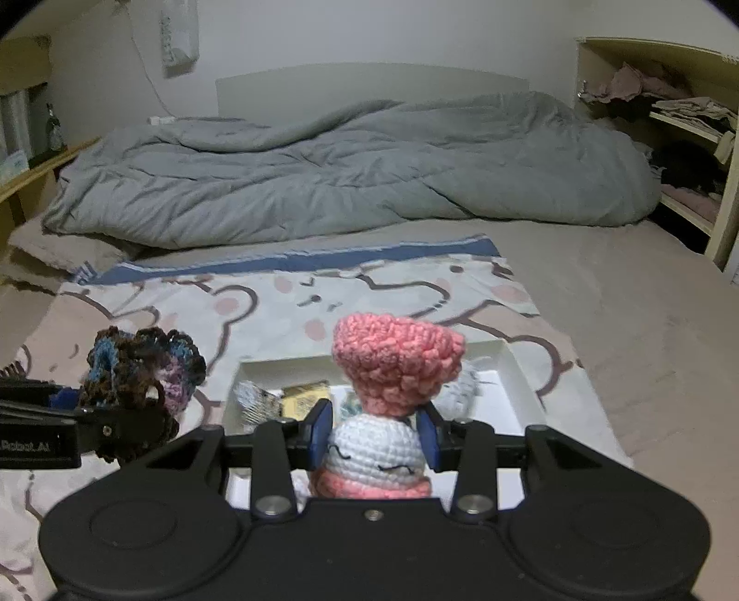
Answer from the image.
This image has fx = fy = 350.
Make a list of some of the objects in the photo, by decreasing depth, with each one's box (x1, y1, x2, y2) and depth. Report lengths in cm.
- gray comforter: [44, 93, 659, 249]; 72.6 cm
- white bear print blanket: [0, 237, 628, 601]; 52.9 cm
- white box: [222, 340, 546, 509]; 37.4 cm
- yellow packet: [282, 381, 331, 421]; 35.4 cm

